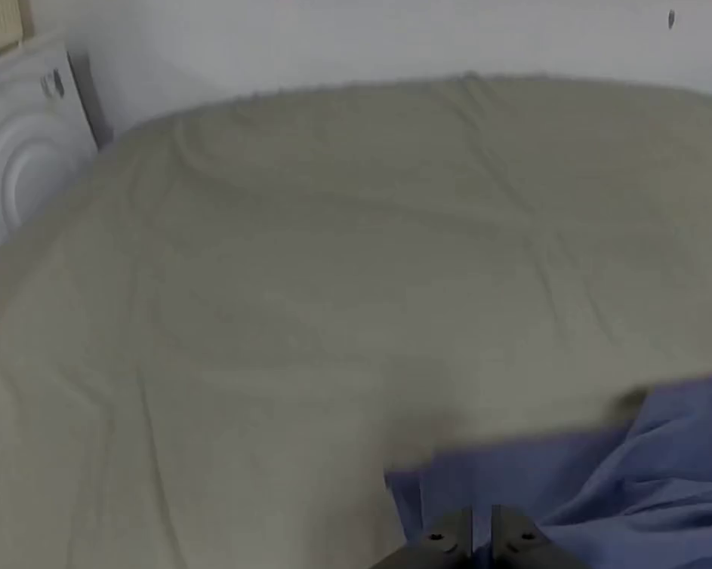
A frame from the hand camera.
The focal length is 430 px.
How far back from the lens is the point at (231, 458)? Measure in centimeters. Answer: Around 25.4 centimeters.
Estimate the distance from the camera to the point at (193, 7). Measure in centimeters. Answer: 96.3 centimeters, roughly.
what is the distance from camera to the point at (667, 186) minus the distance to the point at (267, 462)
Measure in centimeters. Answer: By about 16.1 centimeters.
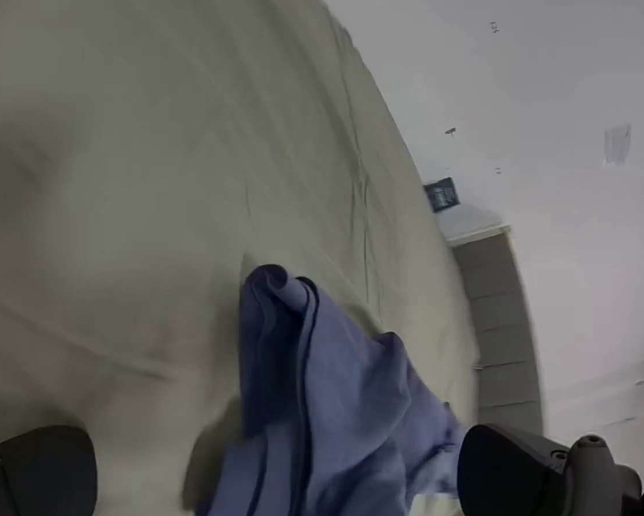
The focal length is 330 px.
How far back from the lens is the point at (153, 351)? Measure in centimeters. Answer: Around 9.7 centimeters.
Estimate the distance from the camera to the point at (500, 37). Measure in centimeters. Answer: 82.4 centimeters, roughly.
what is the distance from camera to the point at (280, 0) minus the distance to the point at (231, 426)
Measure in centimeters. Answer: By about 16.4 centimeters.
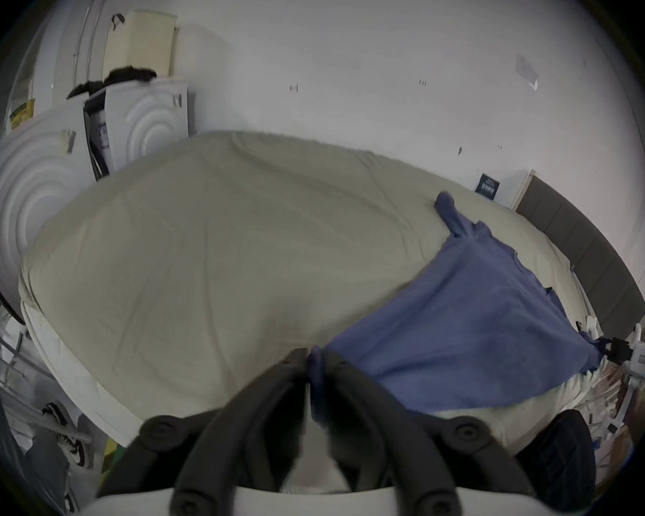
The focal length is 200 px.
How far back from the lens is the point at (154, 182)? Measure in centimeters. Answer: Around 37.0 centimeters.
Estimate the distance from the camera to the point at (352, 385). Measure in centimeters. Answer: 6.9 centimeters, roughly.
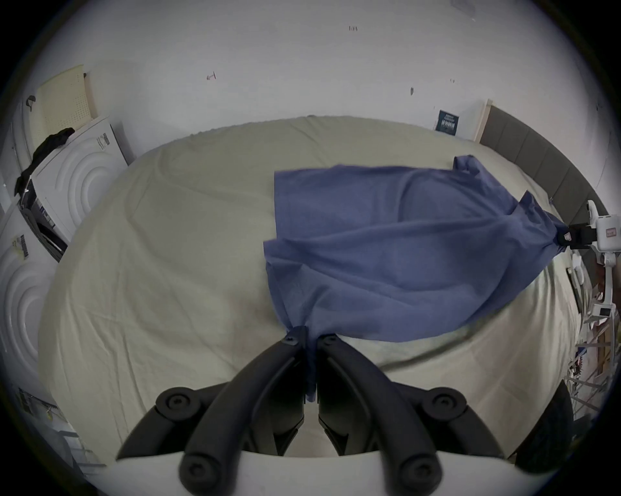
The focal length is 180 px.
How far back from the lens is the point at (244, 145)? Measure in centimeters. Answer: Around 43.3 centimeters.
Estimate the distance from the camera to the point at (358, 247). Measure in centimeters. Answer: 20.4 centimeters, roughly.
